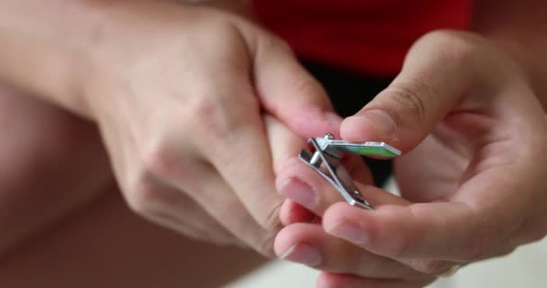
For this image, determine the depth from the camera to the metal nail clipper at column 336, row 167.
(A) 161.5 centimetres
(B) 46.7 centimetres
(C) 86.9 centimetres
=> (B) 46.7 centimetres
